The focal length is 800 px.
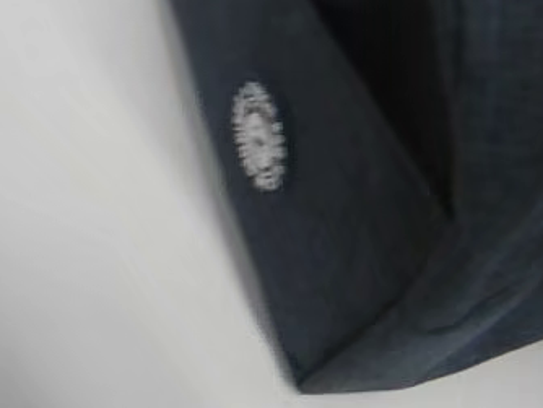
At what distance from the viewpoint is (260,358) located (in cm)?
23.4

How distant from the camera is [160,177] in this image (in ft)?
0.836

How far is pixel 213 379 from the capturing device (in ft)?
0.763

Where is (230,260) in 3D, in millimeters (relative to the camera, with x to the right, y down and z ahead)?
(-12, 17, 245)

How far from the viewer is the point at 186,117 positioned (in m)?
0.262

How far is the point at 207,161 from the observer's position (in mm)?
258

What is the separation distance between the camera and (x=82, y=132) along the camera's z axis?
0.261 m

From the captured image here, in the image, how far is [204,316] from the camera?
0.239 metres

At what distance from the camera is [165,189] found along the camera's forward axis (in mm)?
253

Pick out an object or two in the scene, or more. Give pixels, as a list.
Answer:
- small white emblem [259,135]
